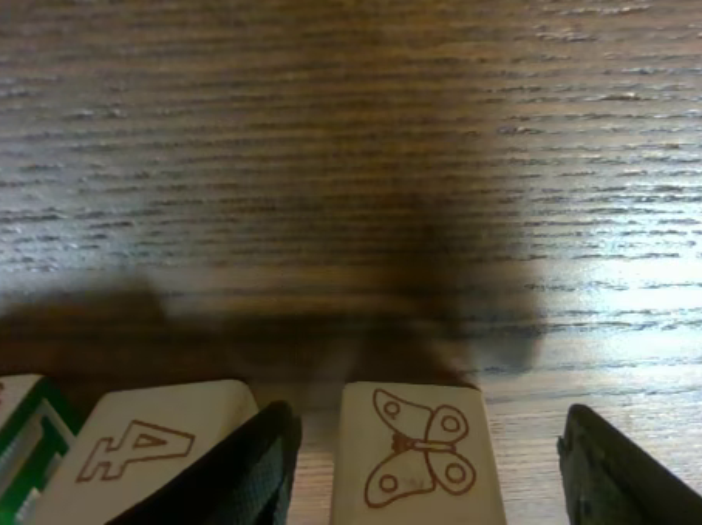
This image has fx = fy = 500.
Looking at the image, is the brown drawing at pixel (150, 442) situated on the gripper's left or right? left
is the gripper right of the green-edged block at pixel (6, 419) yep
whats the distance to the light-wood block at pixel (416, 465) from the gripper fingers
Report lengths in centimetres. 1.0 centimetres
